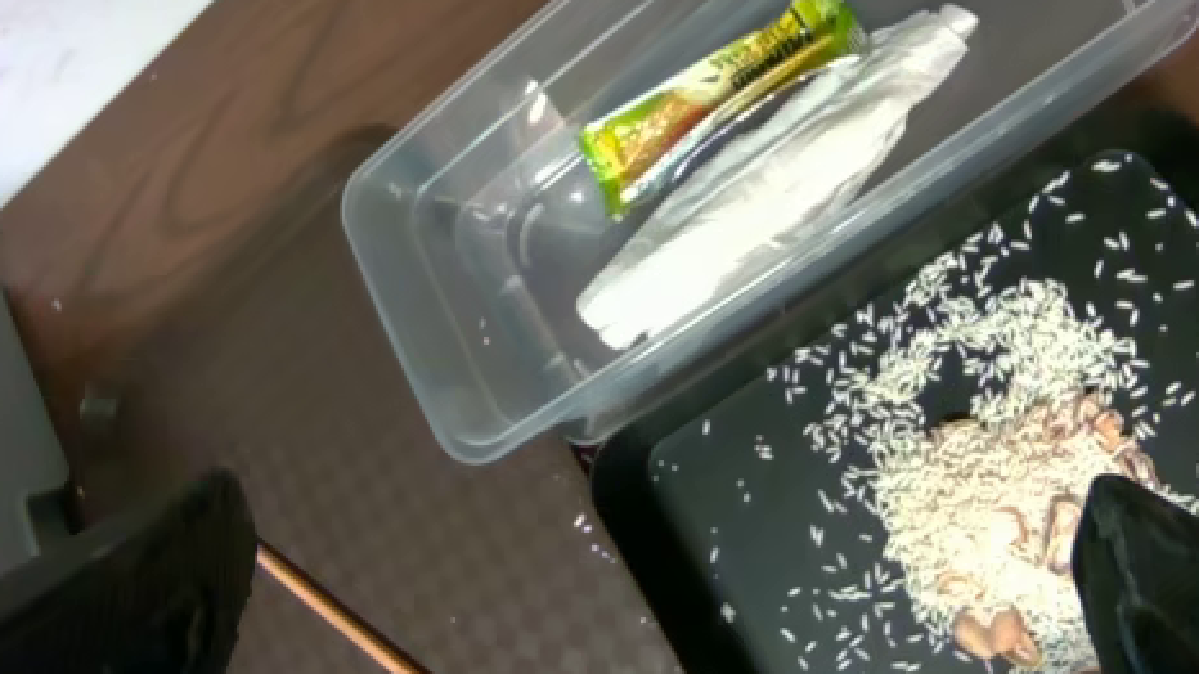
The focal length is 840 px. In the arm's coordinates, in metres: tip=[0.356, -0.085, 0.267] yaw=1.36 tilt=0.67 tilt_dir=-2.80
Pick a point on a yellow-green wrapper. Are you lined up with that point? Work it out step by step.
Yellow-green wrapper: pixel (778, 52)
Spot straight below the gripper: (909, 403)
Error right in the picture ≈ -0.047 m
Error up in the picture ≈ 0.147 m
Picture right, in the arm's axes = (cos(yaw), sin(yaw)) = (cos(1.36), sin(1.36)) = (0.209, 0.978)
Picture up, in the arm's axes = (-sin(yaw), cos(yaw)) = (-0.978, 0.209)
Move = error right × picture right + error up × picture up = -0.047 × (0.209, 0.978) + 0.147 × (-0.978, 0.209) = (-0.154, -0.015) m
Target = tip + move = (0.356, -0.085) + (-0.154, -0.015) = (0.202, -0.100) m
Length of the move = √((-0.154)² + (-0.015)²) = 0.155 m
Lined up (within 0.02 m)? 0.155 ≥ 0.02, so no
